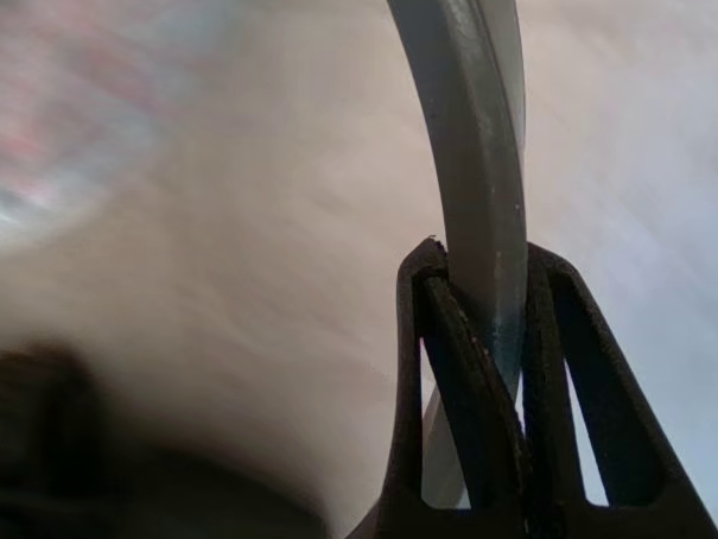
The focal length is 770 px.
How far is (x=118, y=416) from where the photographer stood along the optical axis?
0.681 metres

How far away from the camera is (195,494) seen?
0.671 meters

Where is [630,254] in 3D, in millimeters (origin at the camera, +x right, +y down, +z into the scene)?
(215, -12, 587)

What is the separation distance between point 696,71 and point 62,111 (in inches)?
16.40

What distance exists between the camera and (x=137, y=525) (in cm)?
49.1

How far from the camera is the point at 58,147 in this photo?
28.0 centimetres

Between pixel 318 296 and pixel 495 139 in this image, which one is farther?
pixel 318 296

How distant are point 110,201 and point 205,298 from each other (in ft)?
0.331

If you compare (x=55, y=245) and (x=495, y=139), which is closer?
(x=495, y=139)

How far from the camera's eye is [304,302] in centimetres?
61.8

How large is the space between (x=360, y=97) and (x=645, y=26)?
0.647ft

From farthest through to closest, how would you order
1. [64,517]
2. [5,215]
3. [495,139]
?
[64,517], [5,215], [495,139]

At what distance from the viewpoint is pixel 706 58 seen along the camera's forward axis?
0.506m

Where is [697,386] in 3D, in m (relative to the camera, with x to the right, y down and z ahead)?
(0.302, 0.104, 0.652)

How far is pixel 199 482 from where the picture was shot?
691 mm

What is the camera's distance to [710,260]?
589mm

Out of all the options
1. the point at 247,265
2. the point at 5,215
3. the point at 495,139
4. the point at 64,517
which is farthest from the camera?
the point at 247,265

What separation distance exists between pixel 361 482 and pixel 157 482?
180 millimetres

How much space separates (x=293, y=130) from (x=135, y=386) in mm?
269

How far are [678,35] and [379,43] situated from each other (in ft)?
0.659

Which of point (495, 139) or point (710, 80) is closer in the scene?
point (495, 139)

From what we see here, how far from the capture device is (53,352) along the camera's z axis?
649mm

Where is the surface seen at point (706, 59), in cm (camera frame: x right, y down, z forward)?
(23.8, -14.4, 50.6)
